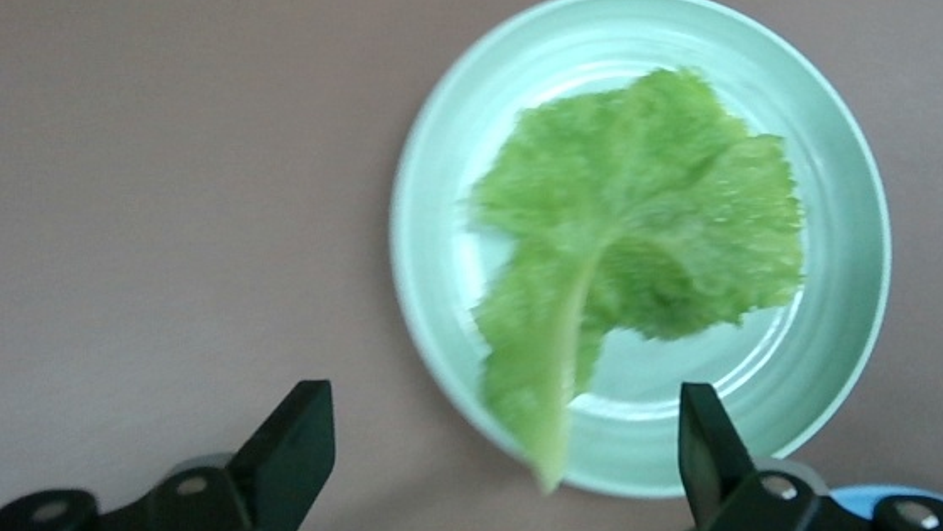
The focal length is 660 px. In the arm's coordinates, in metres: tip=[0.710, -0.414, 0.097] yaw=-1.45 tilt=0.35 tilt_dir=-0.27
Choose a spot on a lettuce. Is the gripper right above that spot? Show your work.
Lettuce: at (651, 217)
Where the gripper would land: (490, 399)
Offset right in the image ≈ 0.063 m
Offset up in the image ≈ 0.067 m
Image right, in the arm's axes = (cos(yaw), sin(yaw)) = (cos(-1.45), sin(-1.45)) = (0.121, -0.993)
Image up, in the arm's axes = (-sin(yaw), cos(yaw)) = (0.993, 0.121)
Move = offset right * image right + offset up * image up = 0.063 * (0.121, -0.993) + 0.067 * (0.993, 0.121) = (0.074, -0.054) m
Target = tip + move = (0.710, -0.414) + (0.074, -0.054) = (0.784, -0.468) m
Length of the move = sqrt(0.074^2 + (-0.054)^2) = 0.092 m
Lined up (within 0.02 m)? 0.092 >= 0.02, so no
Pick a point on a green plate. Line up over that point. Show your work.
Green plate: at (783, 369)
Where the gripper would land: (490, 399)
Offset right in the image ≈ 0.121 m
Offset up in the image ≈ 0.007 m
Image right, in the arm's axes = (cos(yaw), sin(yaw)) = (cos(-1.45), sin(-1.45)) = (0.121, -0.993)
Image up, in the arm's axes = (-sin(yaw), cos(yaw)) = (0.993, 0.121)
Move = offset right * image right + offset up * image up = 0.121 * (0.121, -0.993) + 0.007 * (0.993, 0.121) = (0.022, -0.119) m
Target = tip + move = (0.710, -0.414) + (0.022, -0.119) = (0.732, -0.533) m
Length of the move = sqrt(0.022^2 + (-0.119)^2) = 0.121 m
Lined up before the move (within 0.02 m)? 0.121 >= 0.02, so no
